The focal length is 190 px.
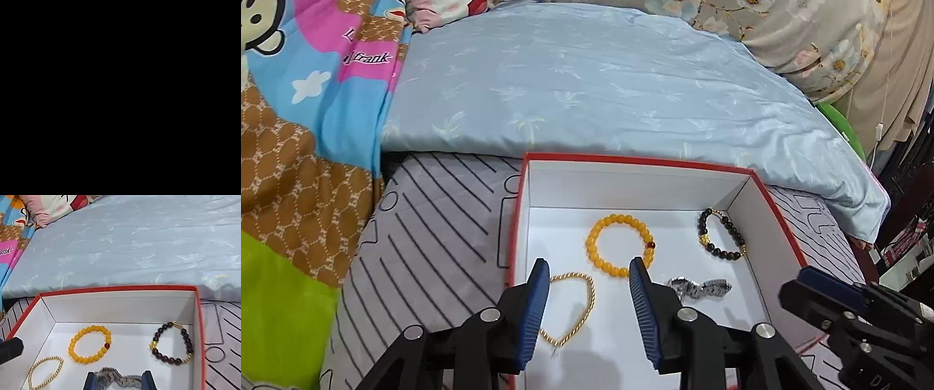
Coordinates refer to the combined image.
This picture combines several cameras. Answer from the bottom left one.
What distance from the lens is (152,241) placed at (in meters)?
0.409

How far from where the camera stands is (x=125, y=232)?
0.483 meters

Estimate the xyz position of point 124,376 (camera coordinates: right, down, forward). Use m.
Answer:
(0.005, 0.098, 0.210)

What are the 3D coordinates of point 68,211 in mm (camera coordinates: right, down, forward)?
(-242, -406, 852)

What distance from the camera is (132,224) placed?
0.528 metres

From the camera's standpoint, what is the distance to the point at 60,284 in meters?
0.348

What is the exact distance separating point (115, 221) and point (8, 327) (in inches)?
16.77

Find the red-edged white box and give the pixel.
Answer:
(117,301)

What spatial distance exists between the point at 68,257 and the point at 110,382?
31.3 centimetres

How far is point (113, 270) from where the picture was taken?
0.339 meters

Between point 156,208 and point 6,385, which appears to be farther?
point 156,208

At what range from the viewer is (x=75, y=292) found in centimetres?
26.8

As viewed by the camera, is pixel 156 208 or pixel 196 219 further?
pixel 156 208

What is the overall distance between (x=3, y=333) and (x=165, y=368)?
1.033 ft

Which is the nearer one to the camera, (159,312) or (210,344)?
(210,344)

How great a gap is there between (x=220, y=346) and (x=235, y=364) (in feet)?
0.105

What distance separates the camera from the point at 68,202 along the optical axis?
2.777ft

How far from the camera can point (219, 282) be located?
25.9 centimetres
